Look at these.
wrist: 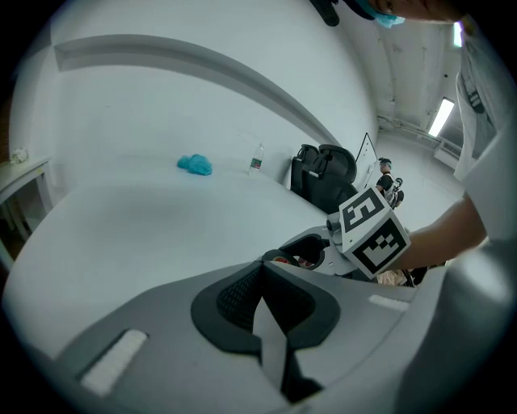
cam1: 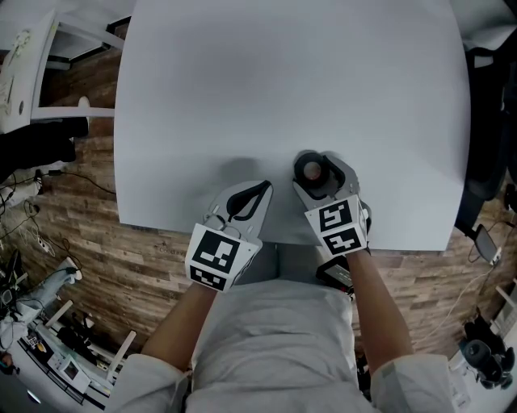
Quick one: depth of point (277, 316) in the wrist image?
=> Approximately 7.7 cm.
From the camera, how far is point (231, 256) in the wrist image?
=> Approximately 20.6 cm.
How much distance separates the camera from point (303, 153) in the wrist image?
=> Approximately 114.4 cm.
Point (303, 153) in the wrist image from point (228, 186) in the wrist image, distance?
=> Approximately 95.9 cm.
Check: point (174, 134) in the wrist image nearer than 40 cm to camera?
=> No.
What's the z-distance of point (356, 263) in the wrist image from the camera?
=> Approximately 9.7 cm.
